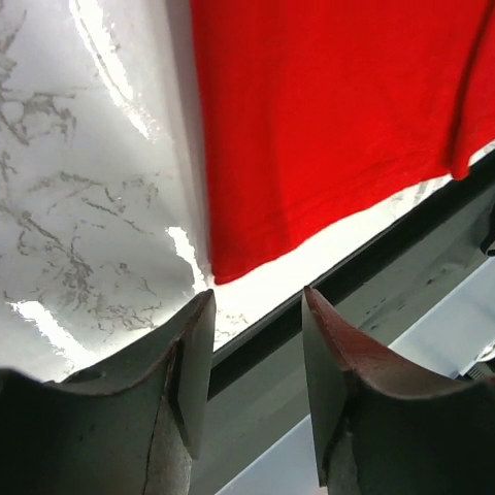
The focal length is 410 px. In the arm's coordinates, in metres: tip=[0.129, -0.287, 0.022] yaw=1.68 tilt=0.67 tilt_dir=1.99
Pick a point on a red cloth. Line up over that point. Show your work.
Red cloth: pixel (340, 103)
Spot straight below the gripper: (234, 278)
Gap right in the image ~ 0.048 m
Gap up in the image ~ 0.058 m
Image right, in the arm's axes = (cos(yaw), sin(yaw)) = (cos(1.68), sin(1.68)) = (-0.109, 0.994)
Image up, in the arm's axes = (-sin(yaw), cos(yaw)) = (-0.994, -0.109)
Move = gap right * image right + gap up * image up = 0.048 * (-0.109, 0.994) + 0.058 * (-0.994, -0.109) = (-0.063, 0.041) m
Target = tip + move = (0.129, -0.287) + (-0.063, 0.041) = (0.066, -0.246) m
Distance to move = sqrt((-0.063)**2 + 0.041**2) = 0.075 m
Lined up before the move (within 0.02 m)? 0.075 >= 0.02, so no
